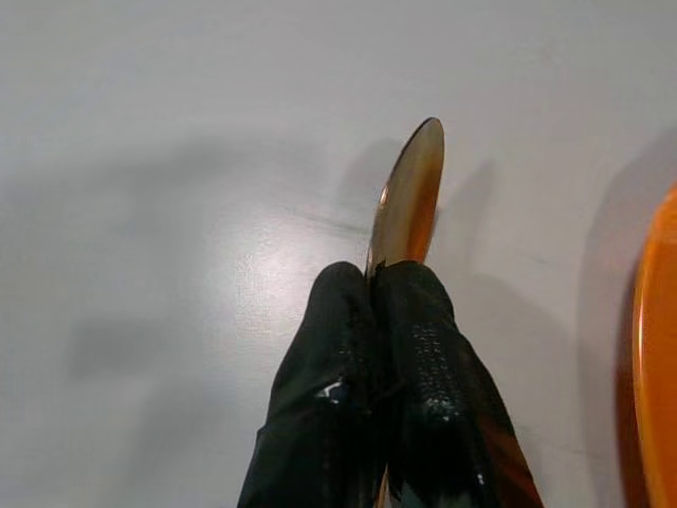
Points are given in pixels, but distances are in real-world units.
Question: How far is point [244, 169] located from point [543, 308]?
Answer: 10.5 cm

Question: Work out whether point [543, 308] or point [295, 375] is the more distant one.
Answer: Point [543, 308] is more distant.

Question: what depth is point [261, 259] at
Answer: Its depth is about 13.5 cm.

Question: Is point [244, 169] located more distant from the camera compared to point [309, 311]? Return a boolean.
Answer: True

